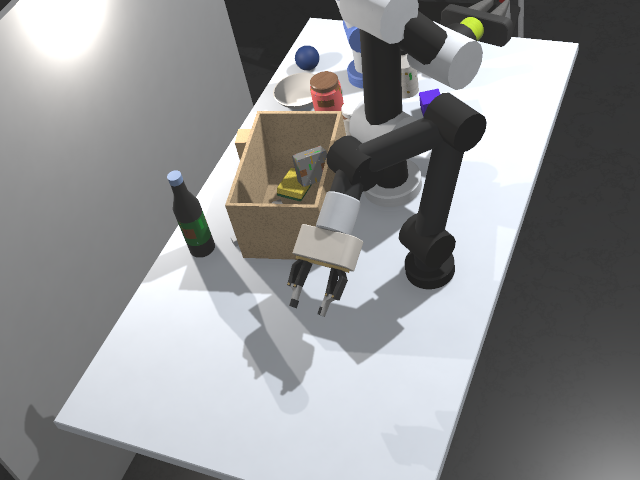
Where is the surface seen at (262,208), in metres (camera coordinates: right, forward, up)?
(-0.120, 1.836, 0.065)

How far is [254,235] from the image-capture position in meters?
1.91

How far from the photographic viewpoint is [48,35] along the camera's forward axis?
77.41 inches

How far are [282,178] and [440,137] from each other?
59.4cm

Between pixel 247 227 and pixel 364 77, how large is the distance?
0.40 metres

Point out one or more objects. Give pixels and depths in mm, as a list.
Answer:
- bottle [190, 218]: 1902 mm
- bowl [294, 91]: 2335 mm

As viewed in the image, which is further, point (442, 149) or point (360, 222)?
point (360, 222)

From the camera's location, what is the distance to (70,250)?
2.18 metres

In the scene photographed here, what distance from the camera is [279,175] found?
2130 mm

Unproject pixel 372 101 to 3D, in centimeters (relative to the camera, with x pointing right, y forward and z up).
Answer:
(10.9, 182.7, 28.6)

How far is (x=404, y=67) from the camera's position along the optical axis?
2.18 m

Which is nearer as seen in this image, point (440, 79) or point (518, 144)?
point (440, 79)

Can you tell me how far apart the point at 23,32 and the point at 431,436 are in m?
1.20

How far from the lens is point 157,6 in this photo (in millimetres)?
2335

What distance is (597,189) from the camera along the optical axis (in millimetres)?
3051

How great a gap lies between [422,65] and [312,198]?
436mm

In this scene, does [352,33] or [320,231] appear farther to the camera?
[352,33]

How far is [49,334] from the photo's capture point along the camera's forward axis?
7.086 ft
